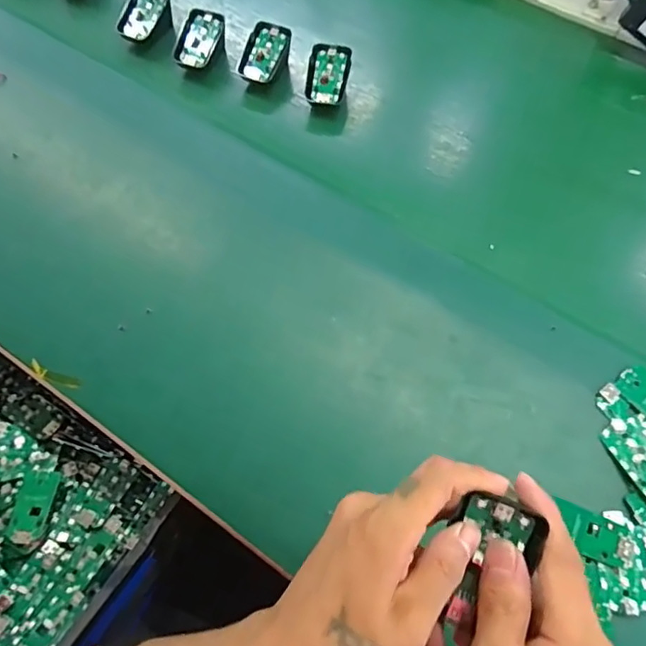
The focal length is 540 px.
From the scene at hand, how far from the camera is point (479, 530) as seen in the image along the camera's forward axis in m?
0.270

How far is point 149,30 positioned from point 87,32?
0.306 feet

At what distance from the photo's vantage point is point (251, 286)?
0.493 metres

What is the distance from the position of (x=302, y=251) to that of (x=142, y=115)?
0.246 metres

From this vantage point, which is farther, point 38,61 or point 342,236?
point 38,61

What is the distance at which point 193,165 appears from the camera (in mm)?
550

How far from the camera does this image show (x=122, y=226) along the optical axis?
19.97 inches

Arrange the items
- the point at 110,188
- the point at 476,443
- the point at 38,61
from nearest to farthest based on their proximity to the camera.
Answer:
the point at 476,443 → the point at 110,188 → the point at 38,61

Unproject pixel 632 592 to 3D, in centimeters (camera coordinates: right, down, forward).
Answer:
(21.4, 18.6, 37.4)

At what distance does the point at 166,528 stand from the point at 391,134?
469mm

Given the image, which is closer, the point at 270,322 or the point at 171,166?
the point at 270,322

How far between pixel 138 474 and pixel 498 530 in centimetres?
36.1

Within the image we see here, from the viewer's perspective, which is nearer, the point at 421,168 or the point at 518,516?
the point at 518,516

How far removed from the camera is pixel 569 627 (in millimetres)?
236

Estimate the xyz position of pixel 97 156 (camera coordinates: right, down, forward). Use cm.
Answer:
(-22.8, -16.8, 54.8)

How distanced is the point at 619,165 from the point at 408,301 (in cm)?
28.6

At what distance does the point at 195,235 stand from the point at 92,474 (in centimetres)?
24.6

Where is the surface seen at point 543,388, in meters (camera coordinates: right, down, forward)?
(0.179, 0.053, 0.438)

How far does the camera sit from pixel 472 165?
577 millimetres

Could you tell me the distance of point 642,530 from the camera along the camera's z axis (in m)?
0.389

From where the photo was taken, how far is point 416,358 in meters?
0.454

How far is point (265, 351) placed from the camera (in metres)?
0.467

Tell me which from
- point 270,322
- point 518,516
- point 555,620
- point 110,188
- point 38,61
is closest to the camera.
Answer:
point 555,620
